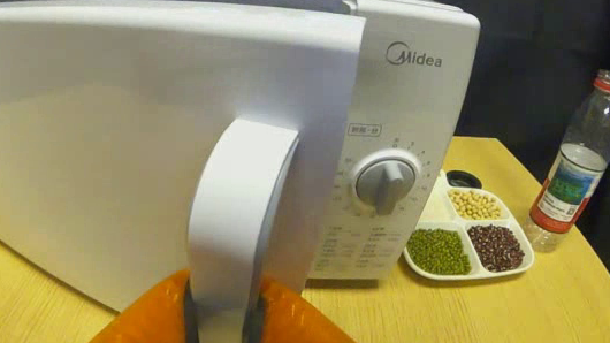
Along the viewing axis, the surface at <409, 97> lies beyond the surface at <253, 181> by 3.5 inches.
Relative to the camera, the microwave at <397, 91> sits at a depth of 7.2 inches.
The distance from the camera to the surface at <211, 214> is 3.8 inches.
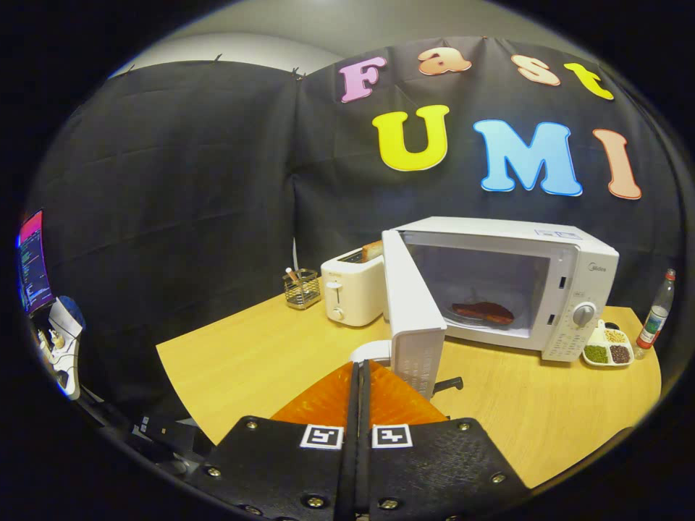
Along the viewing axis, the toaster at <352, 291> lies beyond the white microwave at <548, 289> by 9.3 inches.
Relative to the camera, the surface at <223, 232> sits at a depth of 36.1 inches.
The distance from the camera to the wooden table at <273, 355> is 17.3 inches.
